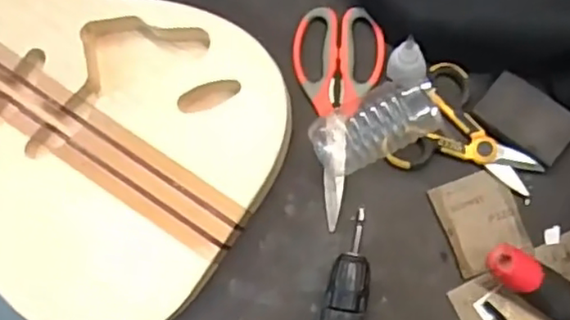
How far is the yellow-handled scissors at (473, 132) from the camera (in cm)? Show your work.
Edges: (430, 67), (527, 196)
Real span across the line of sight ≈ 14.4 cm
Apparent span = sqrt((527 - 430)^2 + (196 - 67)^2) = 161 px
Focal length ≈ 640 px
Distance from the camera = focal length * real span / apparent span = 640 * 14.4 / 161 = 57.2 cm
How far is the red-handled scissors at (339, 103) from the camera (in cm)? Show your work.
Edges: (332, 8), (332, 232)
Real span across the line of sight ≈ 20.5 cm
Apparent span = 232 - 8 = 224 px
Distance from the camera = focal length * real span / apparent span = 640 * 20.5 / 224 = 58.6 cm
